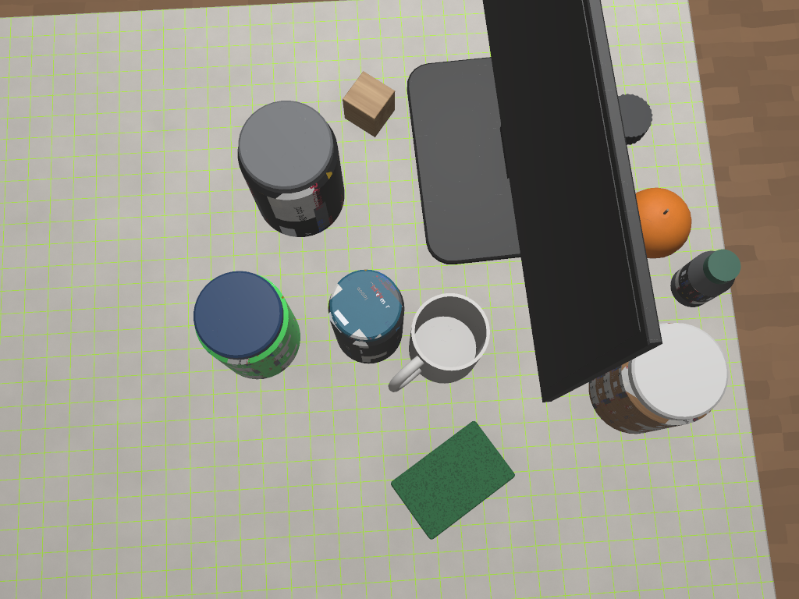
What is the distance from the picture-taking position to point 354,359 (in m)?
0.85

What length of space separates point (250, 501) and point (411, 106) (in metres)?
0.43

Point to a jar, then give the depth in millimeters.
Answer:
[292, 168], 748 millimeters

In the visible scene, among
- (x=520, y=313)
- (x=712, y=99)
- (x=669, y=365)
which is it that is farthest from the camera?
(x=712, y=99)

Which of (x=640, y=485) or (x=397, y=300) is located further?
(x=640, y=485)

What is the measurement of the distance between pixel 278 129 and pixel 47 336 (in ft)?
1.06

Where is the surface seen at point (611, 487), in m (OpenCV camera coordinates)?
(0.204, 0.181, 0.834)

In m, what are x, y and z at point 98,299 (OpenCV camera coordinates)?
(-0.301, 0.000, 0.866)

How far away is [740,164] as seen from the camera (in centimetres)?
172.6

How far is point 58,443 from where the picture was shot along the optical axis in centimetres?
83.6

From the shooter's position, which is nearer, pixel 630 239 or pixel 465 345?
pixel 630 239

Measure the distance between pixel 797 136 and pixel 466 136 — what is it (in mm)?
1127

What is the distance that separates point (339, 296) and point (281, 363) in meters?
0.12

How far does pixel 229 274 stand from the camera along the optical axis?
0.74 m

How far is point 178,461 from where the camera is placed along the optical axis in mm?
834

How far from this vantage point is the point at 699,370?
2.323 feet

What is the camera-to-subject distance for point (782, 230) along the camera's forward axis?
169.8 cm

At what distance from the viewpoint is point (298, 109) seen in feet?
2.49

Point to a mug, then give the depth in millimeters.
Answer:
[445,341], 858 millimeters
